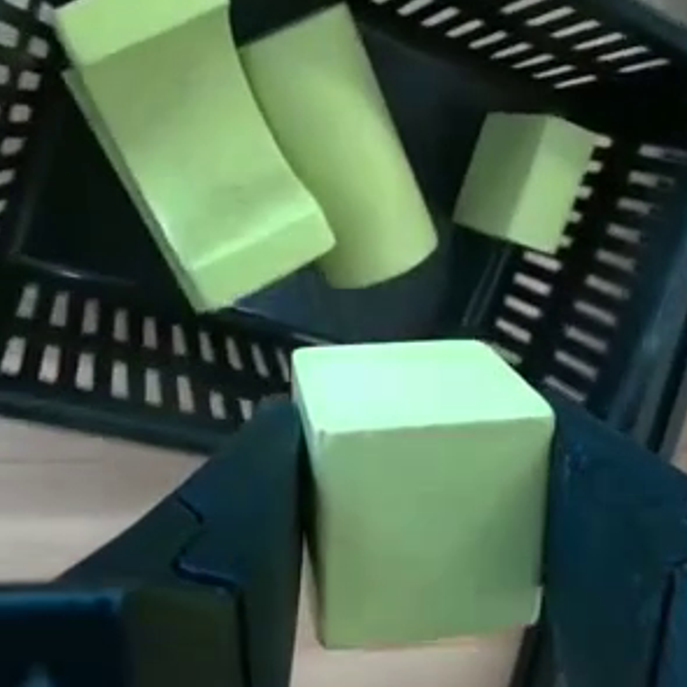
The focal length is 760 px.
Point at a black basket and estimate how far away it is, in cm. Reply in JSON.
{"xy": [38, 324], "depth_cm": 16.0}
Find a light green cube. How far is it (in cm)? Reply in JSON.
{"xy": [427, 418], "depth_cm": 8.7}
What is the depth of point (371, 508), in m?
0.087
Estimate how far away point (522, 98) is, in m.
0.206
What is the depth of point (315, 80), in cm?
16.5
